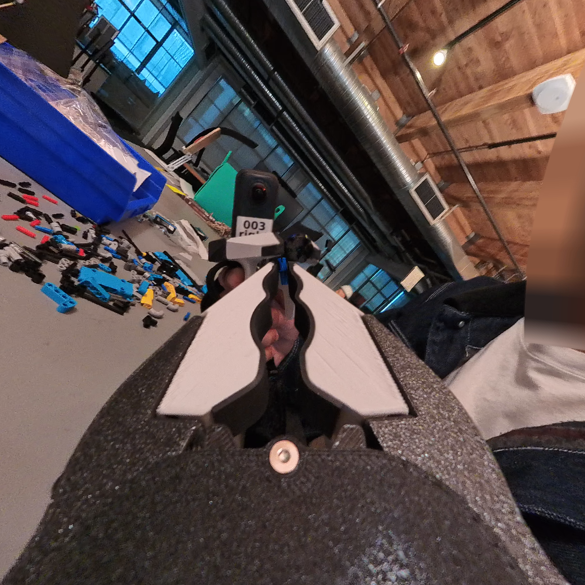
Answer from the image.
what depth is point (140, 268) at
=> About 40.1 centimeters.
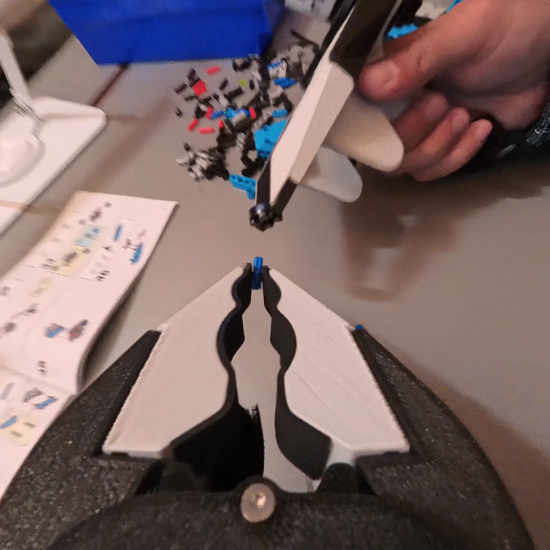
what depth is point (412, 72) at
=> About 16.2 centimeters.
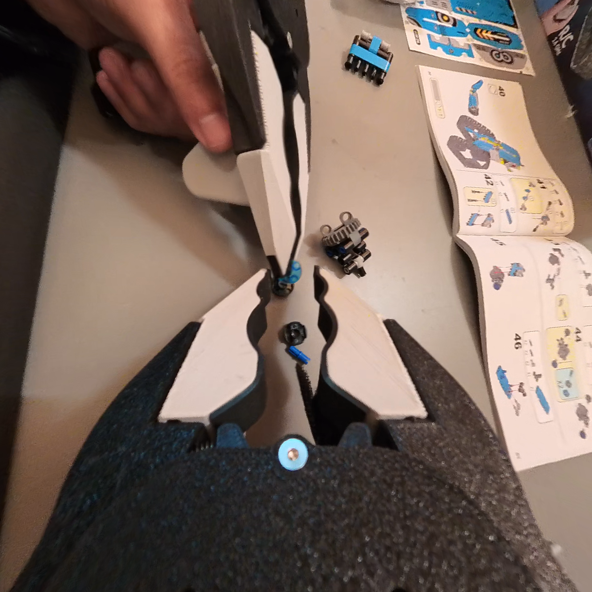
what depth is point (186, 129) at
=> About 14.8 centimeters.
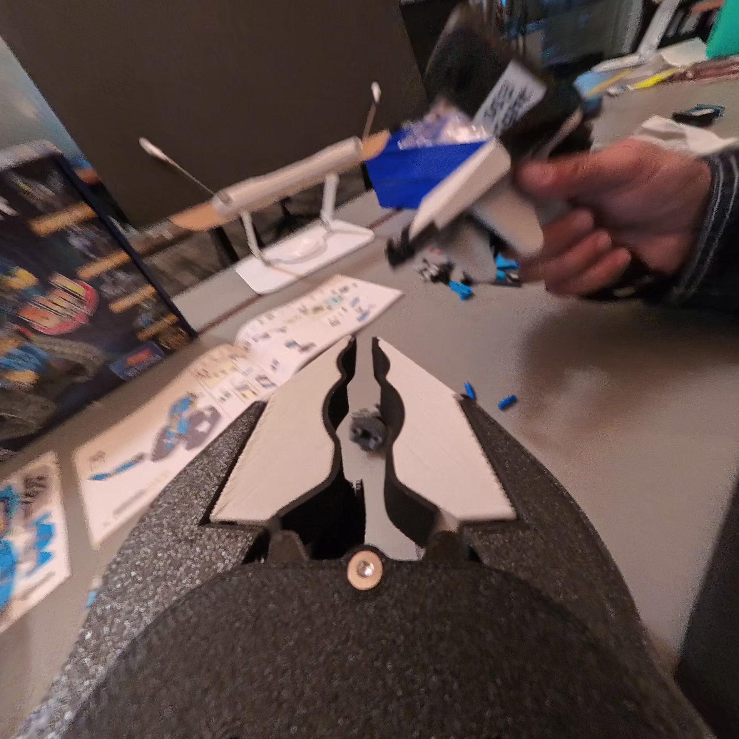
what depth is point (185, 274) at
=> About 265.3 centimeters.
